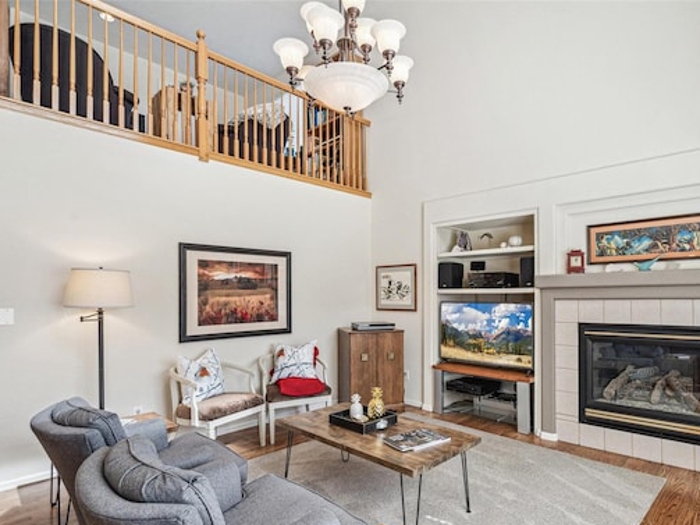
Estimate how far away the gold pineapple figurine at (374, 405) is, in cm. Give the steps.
Endpoints: (375, 386), (375, 419)
Actual size ≈ 21.8 cm
Size in pixels = 419 - 386 = 33 px
Focal length ≈ 420 px
Depth = focal length * actual size / size in pixels = 420 * 21.8 / 33 = 277.5 cm
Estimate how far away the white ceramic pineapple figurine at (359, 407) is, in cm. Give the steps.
Endpoints: (354, 393), (361, 421)
Actual size ≈ 19.6 cm
Size in pixels = sqrt((361 - 354)^2 + (421 - 393)^2) = 29 px
Depth = focal length * actual size / size in pixels = 420 * 19.6 / 29 = 283.9 cm
